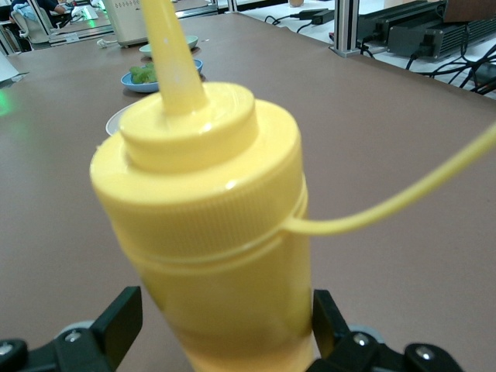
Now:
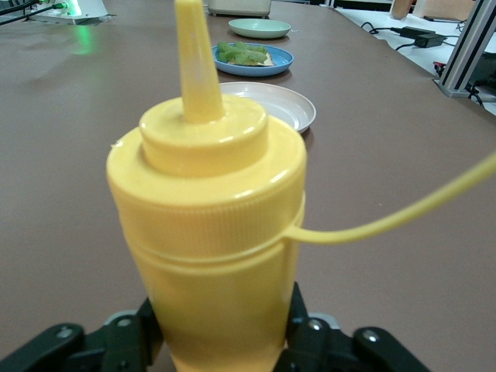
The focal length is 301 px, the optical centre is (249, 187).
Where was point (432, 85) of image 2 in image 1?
[330, 52]
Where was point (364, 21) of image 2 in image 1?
[266, 15]
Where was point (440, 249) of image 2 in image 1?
[343, 174]
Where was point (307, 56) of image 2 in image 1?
[217, 58]
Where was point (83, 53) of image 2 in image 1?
[1, 114]
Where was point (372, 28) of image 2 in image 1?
[274, 19]
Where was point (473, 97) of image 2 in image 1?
[364, 52]
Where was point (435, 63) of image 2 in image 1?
[329, 34]
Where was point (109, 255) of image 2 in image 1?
[59, 267]
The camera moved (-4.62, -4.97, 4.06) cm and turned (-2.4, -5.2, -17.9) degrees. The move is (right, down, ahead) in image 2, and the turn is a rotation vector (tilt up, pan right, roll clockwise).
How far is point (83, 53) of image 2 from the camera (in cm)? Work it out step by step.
In image 1: (1, 114)
Lens distortion: small
With the camera's turn undone = (1, 114) rotated by (2.4, 5.2, 17.9) degrees = (74, 40)
Disparity in y = 40 - 53 = -13 px
Pixels from centre = 40 - 187 = -147 px
Depth = (focal length × move down - pixels from centre × move ahead) / disparity = (301 × (-4.97) - (-147) × 4.06) / (-13) = (-1495.97 - (-596.82)) / (-13) = -899.15 / (-13) = 69.2 cm
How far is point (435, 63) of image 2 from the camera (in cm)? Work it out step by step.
In image 1: (329, 34)
Lens distortion: small
With the camera's turn undone = (329, 34) rotated by (2.4, 5.2, 17.9) degrees = (409, 51)
Disparity in x = 409 - 435 = -26 px
Pixels from centre = 409 - 249 = 160 px
Depth = (focal length × move right - pixels from centre × move ahead) / disparity = (301 × (-4.62) - 160 × 4.06) / (-26) = (-1390.62 - 649.6) / (-26) = -2040.22 / (-26) = 78.5 cm
